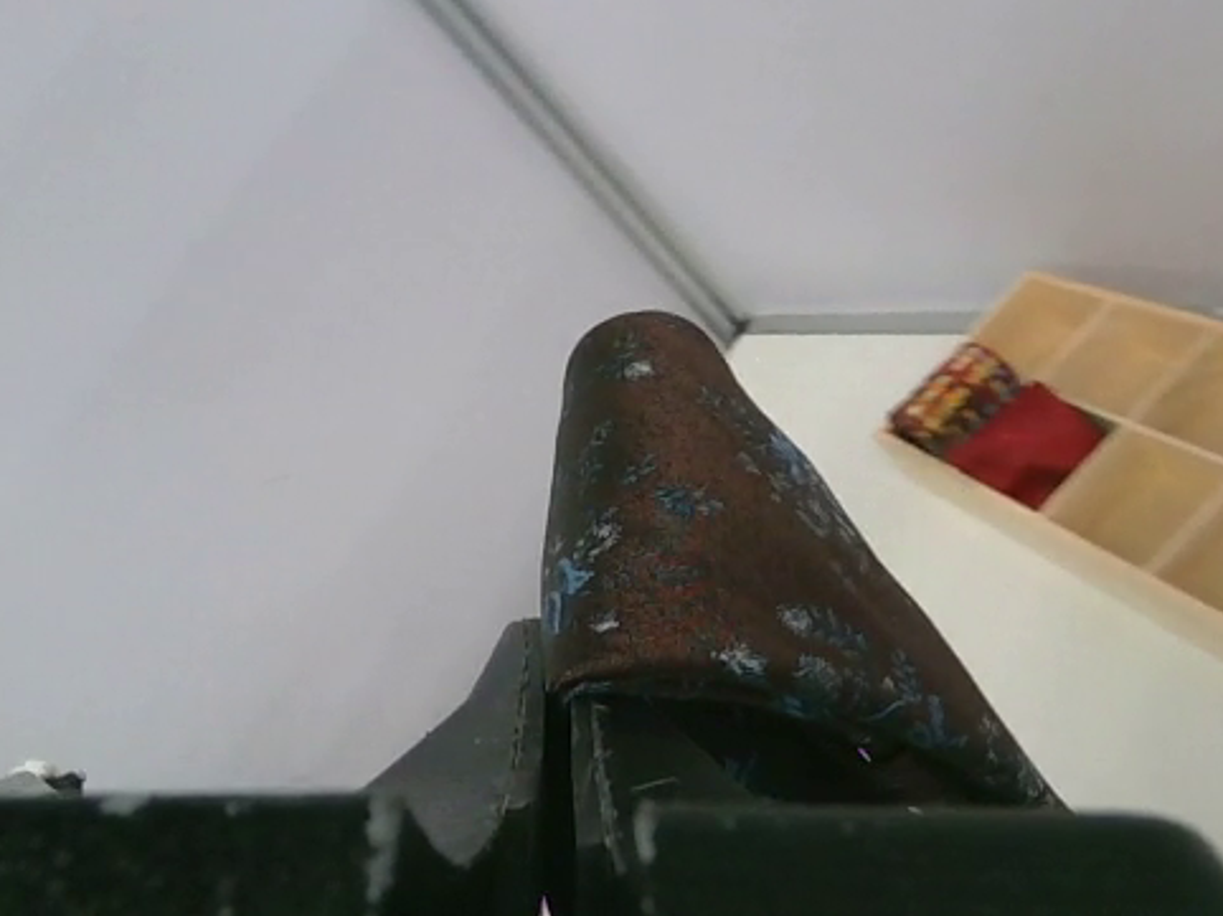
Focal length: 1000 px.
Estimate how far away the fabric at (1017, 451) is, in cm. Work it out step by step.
Actual size ≈ 6.6 cm
Endpoints: (987, 485), (1065, 401)
Apparent size = sqrt((1065 - 987)^2 + (485 - 401)^2) = 115 px
Depth = focal length * actual size / apparent size = 1000 * 6.6 / 115 = 57.4 cm
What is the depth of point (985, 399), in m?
0.643
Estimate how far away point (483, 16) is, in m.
0.831
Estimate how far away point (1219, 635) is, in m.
0.503
